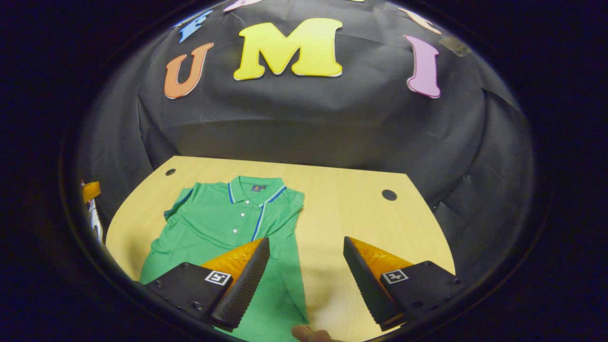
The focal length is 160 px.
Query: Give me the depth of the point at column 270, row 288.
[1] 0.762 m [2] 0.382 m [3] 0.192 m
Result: 3
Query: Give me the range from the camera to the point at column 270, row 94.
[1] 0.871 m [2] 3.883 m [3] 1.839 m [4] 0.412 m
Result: 4
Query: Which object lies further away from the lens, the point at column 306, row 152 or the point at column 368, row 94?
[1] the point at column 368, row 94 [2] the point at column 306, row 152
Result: 2
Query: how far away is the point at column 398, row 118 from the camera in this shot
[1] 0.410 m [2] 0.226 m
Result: 1
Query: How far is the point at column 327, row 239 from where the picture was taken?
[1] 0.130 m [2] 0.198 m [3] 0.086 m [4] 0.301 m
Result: 4
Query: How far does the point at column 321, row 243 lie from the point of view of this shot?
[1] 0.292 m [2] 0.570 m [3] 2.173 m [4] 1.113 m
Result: 1
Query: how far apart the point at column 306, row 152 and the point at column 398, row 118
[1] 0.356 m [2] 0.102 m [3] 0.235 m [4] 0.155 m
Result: 1
